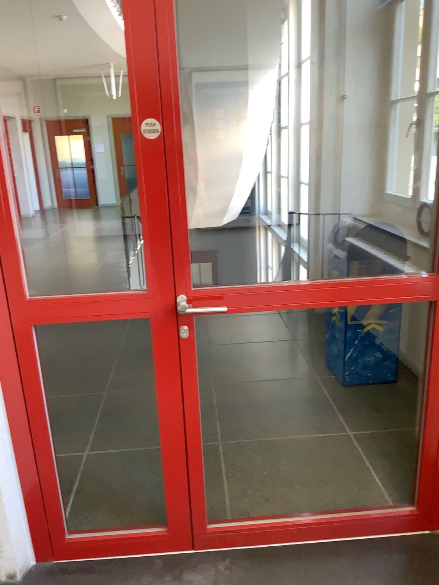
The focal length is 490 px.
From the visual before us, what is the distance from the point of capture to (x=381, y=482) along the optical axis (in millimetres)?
2318

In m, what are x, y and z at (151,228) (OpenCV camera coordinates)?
(-0.22, -0.19, 1.59)

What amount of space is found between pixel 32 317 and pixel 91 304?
0.20 meters

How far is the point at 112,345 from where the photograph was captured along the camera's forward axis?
160 inches

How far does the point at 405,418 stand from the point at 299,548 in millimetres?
1193

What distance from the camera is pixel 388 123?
3.49 metres

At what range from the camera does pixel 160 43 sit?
4.69 feet

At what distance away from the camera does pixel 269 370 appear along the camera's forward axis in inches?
138

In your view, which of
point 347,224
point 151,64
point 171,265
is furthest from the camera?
point 347,224

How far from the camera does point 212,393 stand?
3.22 metres

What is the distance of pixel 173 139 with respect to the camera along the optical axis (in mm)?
1517

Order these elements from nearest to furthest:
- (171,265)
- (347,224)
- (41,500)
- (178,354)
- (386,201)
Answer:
(171,265)
(178,354)
(41,500)
(347,224)
(386,201)

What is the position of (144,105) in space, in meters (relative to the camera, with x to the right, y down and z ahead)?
(-0.23, -0.55, 1.48)

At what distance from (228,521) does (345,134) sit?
12.1ft

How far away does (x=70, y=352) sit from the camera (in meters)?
3.91

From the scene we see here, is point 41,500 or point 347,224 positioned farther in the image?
point 347,224

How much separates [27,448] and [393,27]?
136 inches

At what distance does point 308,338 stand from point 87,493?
7.42ft

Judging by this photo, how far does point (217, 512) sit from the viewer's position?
217 centimetres

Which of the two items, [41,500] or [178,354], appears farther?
[41,500]

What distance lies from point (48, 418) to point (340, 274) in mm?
2013

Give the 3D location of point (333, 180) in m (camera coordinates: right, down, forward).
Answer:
(1.11, -1.02, 4.68)

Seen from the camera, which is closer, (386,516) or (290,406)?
(386,516)
